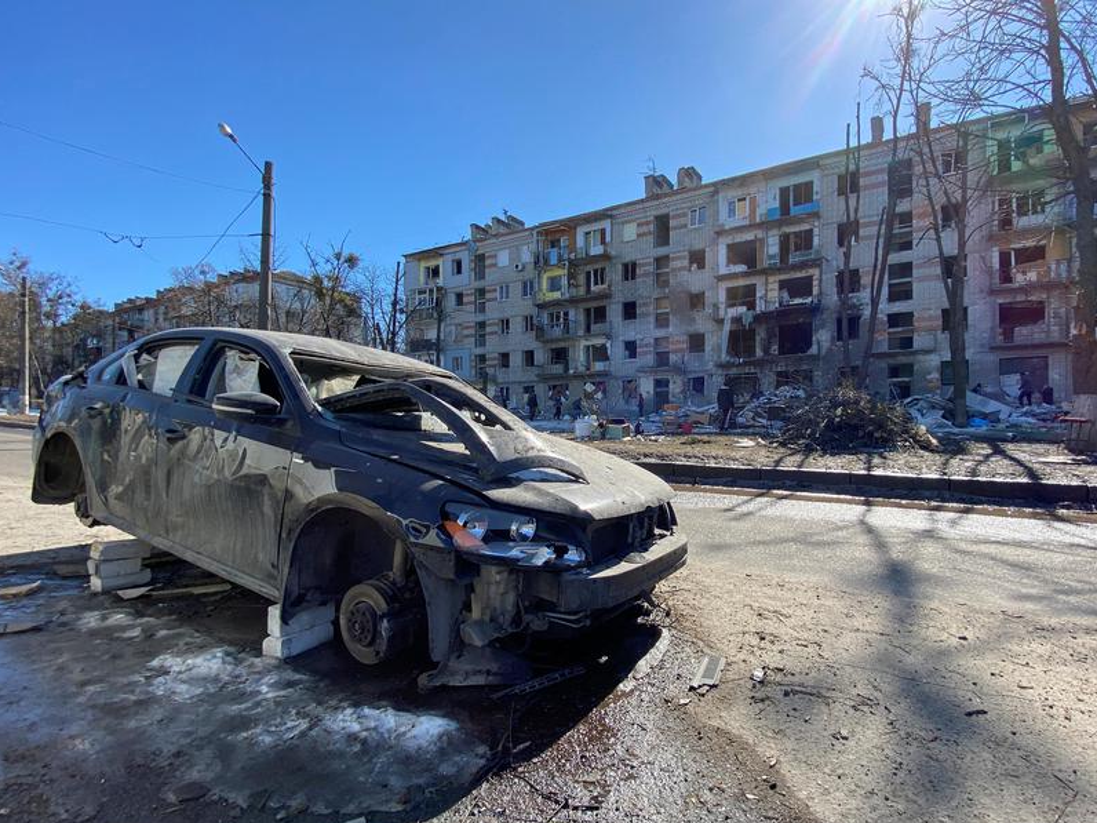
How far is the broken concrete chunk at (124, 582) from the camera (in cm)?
367.2
